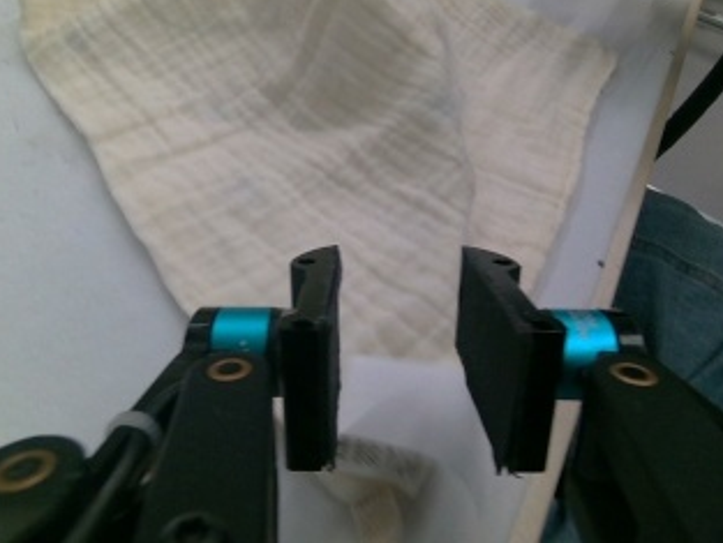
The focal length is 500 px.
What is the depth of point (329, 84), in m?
0.212
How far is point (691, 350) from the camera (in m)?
0.282
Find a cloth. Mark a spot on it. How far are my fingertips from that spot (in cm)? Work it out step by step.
Where the fingertips would meet: pixel (394, 299), depth: about 11.4 cm
Cloth: pixel (301, 118), depth: about 21.8 cm
Forward = object depth - fingertip depth = 21.8 - 11.4 = 10.4 cm
Right of the fingertips: about -3.1 cm
Down from the fingertips: about -7.1 cm
Distance = sqrt(forward^2 + right^2 + down^2) = sqrt(10.4^2 + (-3.1)^2 + (-7.1)^2) = 13.0 cm
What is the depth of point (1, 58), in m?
0.222
